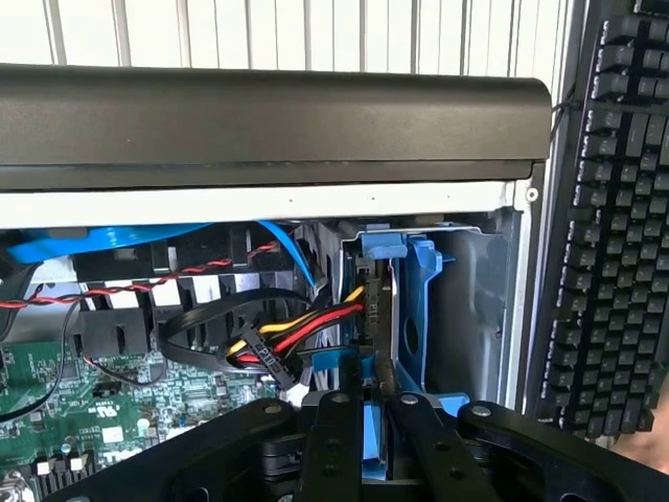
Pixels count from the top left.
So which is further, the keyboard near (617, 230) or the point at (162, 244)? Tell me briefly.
Farther: the keyboard near (617, 230)
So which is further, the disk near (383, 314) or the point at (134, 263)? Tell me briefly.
Farther: the point at (134, 263)
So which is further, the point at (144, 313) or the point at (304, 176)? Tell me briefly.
Farther: the point at (144, 313)
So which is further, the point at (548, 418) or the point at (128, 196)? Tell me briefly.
Farther: the point at (548, 418)
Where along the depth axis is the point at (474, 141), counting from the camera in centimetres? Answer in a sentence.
It's roughly 14.5 centimetres from the lens.
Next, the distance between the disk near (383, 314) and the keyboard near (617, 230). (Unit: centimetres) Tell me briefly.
Around 26.2 centimetres.
